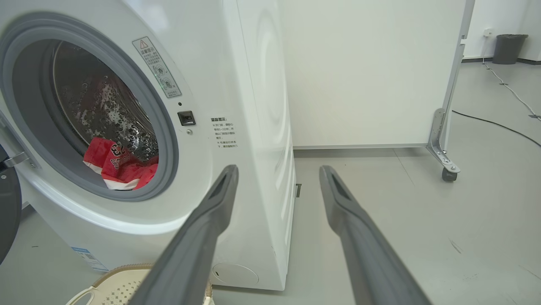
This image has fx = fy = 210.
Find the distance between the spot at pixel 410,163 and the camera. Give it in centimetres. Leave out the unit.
85.5
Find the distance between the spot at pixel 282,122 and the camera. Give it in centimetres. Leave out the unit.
54.0
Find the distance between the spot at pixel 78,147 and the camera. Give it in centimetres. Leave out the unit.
43.4
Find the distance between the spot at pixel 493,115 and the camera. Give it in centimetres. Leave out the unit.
113.0
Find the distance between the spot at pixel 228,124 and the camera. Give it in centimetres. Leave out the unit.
26.6
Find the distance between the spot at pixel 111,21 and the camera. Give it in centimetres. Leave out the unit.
24.0
